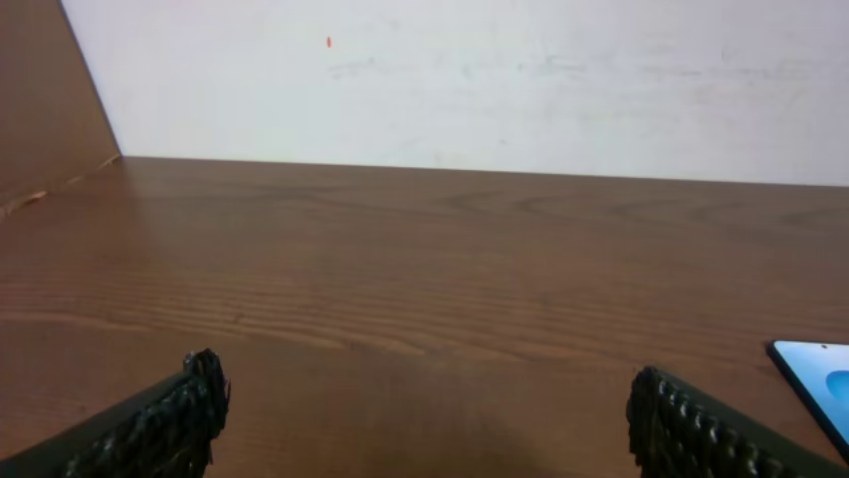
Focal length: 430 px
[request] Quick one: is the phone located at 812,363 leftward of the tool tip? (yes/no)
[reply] No
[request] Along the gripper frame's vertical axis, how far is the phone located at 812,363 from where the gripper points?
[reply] 14.2 cm down
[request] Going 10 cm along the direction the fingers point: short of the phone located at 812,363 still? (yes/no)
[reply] Yes
